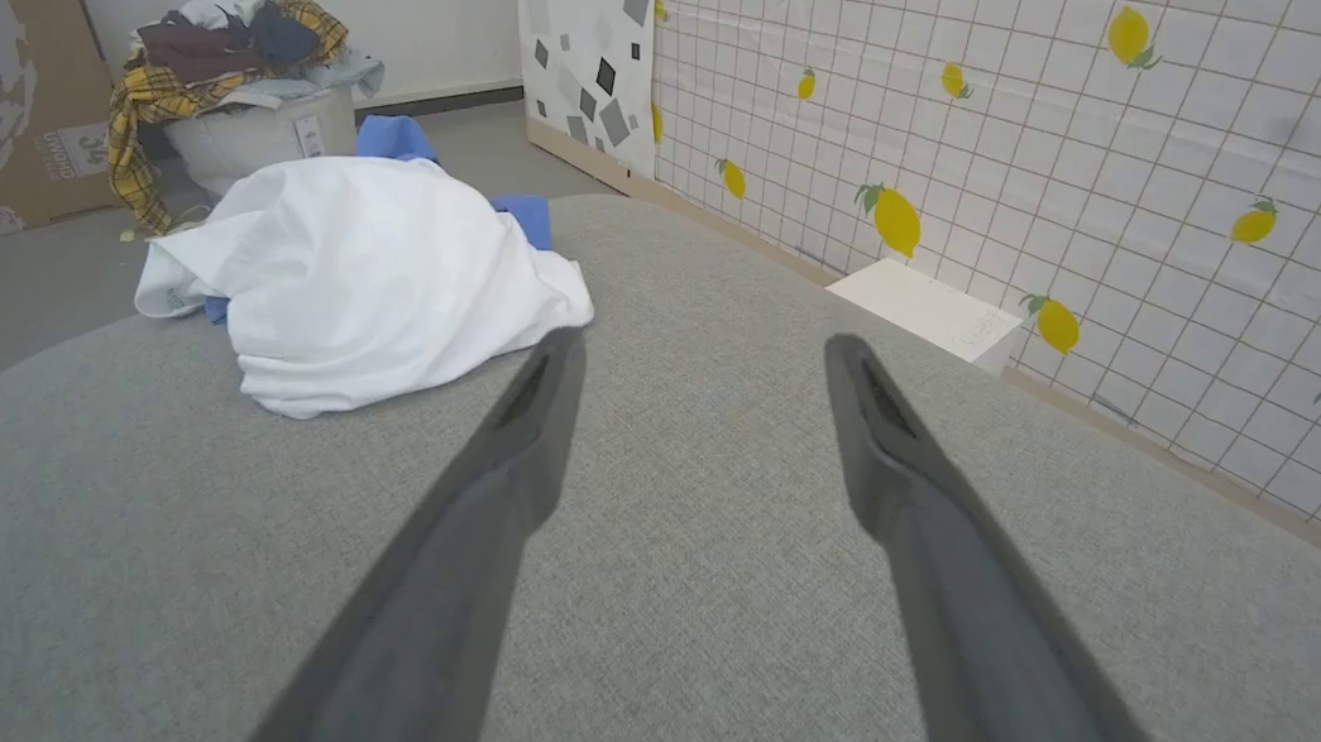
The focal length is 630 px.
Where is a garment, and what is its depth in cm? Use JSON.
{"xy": [378, 269], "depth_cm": 32.7}
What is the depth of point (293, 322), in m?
0.309
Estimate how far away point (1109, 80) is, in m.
0.682
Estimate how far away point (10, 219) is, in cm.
121.1
